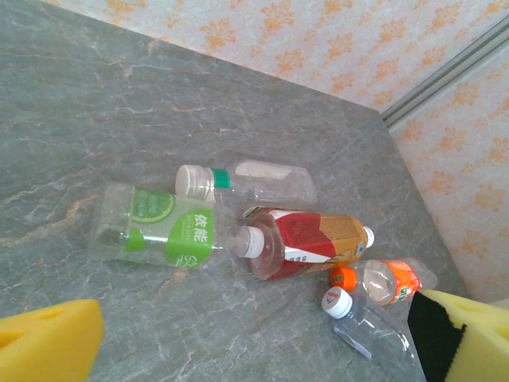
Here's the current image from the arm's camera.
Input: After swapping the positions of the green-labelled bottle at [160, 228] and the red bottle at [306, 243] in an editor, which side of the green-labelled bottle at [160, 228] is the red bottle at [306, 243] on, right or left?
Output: Left.
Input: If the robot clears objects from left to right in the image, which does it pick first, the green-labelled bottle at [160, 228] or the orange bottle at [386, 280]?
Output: The green-labelled bottle.
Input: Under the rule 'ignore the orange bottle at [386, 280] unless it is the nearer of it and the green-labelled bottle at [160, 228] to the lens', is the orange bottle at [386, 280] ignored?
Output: Yes.
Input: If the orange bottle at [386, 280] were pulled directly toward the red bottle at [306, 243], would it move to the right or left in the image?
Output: Left.
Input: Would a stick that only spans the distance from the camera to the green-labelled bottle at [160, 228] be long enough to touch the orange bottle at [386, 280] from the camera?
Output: No.
